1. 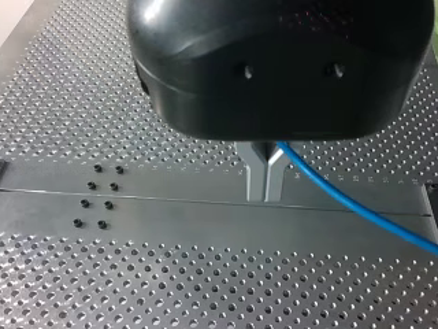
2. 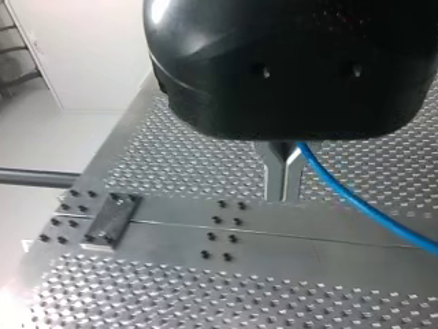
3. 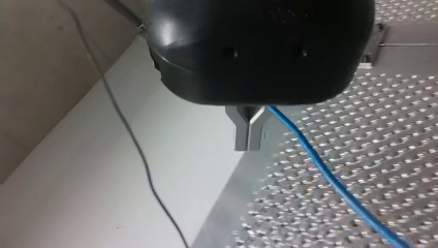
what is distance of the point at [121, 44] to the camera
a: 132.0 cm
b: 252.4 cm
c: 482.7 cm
b: 252.4 cm

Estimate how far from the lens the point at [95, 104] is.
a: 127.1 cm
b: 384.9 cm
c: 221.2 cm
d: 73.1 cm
c: 221.2 cm

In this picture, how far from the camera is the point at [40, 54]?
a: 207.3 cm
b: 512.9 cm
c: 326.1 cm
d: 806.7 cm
a: 207.3 cm

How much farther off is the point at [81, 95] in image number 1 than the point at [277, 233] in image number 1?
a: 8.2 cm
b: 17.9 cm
b: 17.9 cm

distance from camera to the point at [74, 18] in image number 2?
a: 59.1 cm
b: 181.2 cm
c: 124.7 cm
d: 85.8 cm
b: 181.2 cm

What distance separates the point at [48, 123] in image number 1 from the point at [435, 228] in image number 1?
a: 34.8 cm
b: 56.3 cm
b: 56.3 cm

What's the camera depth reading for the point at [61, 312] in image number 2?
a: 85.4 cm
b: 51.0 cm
b: 51.0 cm

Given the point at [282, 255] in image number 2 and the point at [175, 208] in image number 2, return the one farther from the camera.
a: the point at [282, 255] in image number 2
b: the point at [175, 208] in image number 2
b: the point at [175, 208] in image number 2

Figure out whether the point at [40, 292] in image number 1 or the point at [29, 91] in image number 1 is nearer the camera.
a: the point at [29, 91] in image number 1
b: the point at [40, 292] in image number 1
b: the point at [40, 292] in image number 1

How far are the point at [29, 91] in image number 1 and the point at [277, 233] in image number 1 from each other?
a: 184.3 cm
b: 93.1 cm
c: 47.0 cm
c: 47.0 cm

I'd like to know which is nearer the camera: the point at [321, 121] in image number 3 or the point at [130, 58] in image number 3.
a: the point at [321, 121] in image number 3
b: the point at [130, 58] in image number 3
a: the point at [321, 121] in image number 3

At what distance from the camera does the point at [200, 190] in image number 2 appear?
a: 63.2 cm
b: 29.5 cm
a: 63.2 cm

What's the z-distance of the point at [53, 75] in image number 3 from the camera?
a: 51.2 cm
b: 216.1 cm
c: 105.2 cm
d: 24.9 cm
b: 216.1 cm

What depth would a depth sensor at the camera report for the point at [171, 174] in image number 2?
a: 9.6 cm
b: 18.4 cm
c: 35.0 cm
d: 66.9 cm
d: 66.9 cm

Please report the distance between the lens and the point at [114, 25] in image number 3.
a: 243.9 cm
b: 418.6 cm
a: 243.9 cm

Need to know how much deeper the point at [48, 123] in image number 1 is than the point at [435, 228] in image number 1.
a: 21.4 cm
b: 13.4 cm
b: 13.4 cm

